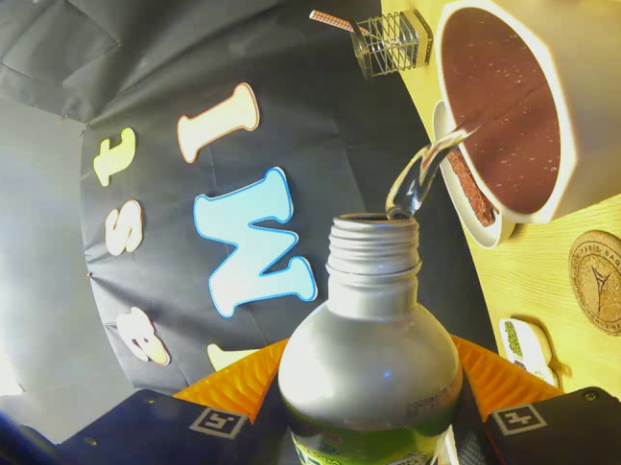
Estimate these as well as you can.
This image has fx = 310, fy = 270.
From where this photo was taken, how far away is the point at (181, 275) (centimetres)? Answer in a sentence.
Along the camera's viewing axis, the point at (181, 275) is 82.0 cm out.
From where this photo was taken, how far away is the point at (466, 428) (centimetres)? Answer in a sentence.
Along the camera's viewing axis, the point at (466, 428) is 7.0 cm out.
From where this photo was taken, how far away is the point at (559, 267) (centimetres)? Answer in a sentence.
Along the camera's viewing axis, the point at (559, 267) is 20.3 cm out.
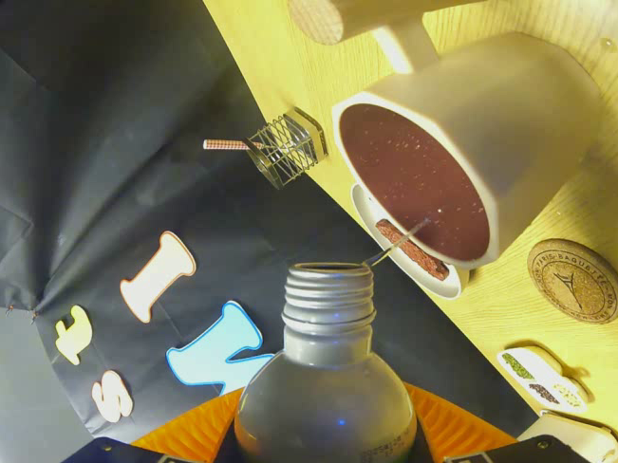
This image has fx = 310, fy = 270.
From where this photo was taken, how far away is the point at (313, 388) (centimetres)? Answer in a sentence.
Along the camera's viewing axis, the point at (313, 388) is 8.1 cm out.
From where this photo was taken, how far away is the point at (542, 319) (centimetres)? Answer in a sentence.
Along the camera's viewing axis, the point at (542, 319) is 23.6 cm out.
From where this photo was taken, how far away is the point at (270, 373) (centimetres)? Answer in a sentence.
Along the camera's viewing axis, the point at (270, 373) is 9.2 cm out.
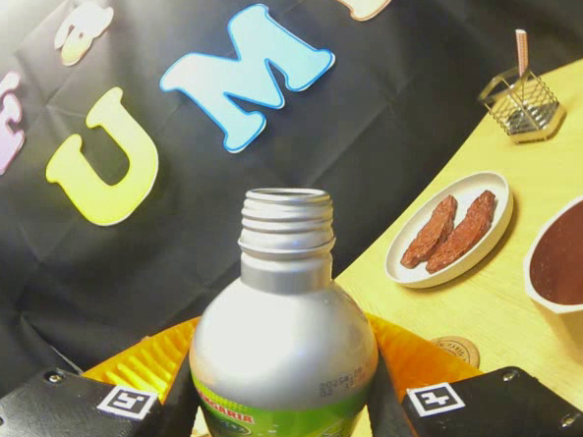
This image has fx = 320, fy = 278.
From where this photo was taken, how far away is the point at (130, 87) (centimetres)? Answer in a sentence.
Along the camera's viewing axis, the point at (130, 87) is 65.2 cm out.
From where this photo was taken, how far away is the point at (381, 72) (centimetres)? Answer in a sentence.
Along the camera's viewing axis, the point at (381, 72) is 62.8 cm out.
From where this photo was taken, how far away is the point at (350, 79) (centimetres)? Answer in a sentence.
Along the camera's viewing axis, the point at (350, 79) is 63.2 cm out.
